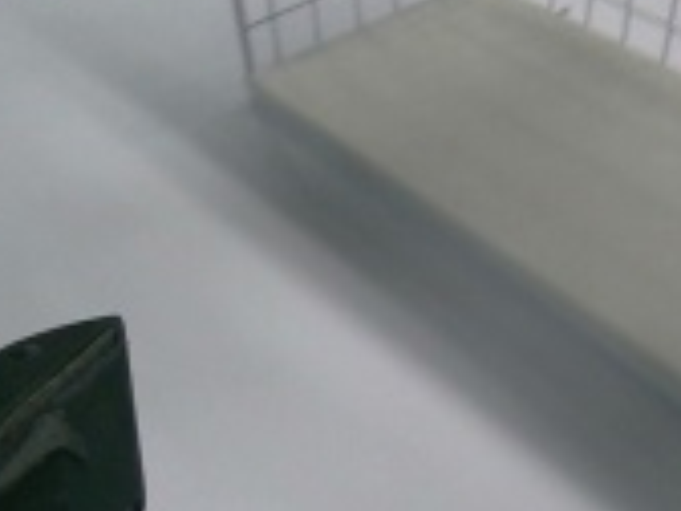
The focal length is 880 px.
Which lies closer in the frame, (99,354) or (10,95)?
(99,354)

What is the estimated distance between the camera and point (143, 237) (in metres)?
0.376

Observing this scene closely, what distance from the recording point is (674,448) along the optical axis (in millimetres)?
270

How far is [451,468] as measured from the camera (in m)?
0.277

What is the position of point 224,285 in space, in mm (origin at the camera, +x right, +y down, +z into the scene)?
(-42, 12, 350)

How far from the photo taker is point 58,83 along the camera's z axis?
1.543ft

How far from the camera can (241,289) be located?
346 mm

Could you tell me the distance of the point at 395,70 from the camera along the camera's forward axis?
42.4 centimetres

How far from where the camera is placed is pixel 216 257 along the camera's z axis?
0.362m

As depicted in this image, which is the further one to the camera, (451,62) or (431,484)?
(451,62)

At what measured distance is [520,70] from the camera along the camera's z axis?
415 mm

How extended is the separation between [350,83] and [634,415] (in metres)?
0.212

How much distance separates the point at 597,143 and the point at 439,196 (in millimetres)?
76

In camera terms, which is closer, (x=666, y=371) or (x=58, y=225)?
(x=666, y=371)

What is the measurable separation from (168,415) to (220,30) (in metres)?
0.258

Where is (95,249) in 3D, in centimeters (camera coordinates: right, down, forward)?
(-9.6, -0.2, 37.3)

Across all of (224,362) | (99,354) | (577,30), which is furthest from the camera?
(577,30)

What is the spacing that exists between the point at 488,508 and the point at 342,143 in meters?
0.180

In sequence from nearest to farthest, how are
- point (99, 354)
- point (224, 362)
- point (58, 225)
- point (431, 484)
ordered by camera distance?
point (99, 354) → point (431, 484) → point (224, 362) → point (58, 225)

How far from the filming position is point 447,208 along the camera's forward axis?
34.7cm

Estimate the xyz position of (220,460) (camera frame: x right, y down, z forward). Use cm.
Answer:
(-3.7, 6.6, 29.0)

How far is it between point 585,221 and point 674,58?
0.452 feet

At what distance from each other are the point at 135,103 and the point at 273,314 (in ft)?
0.541
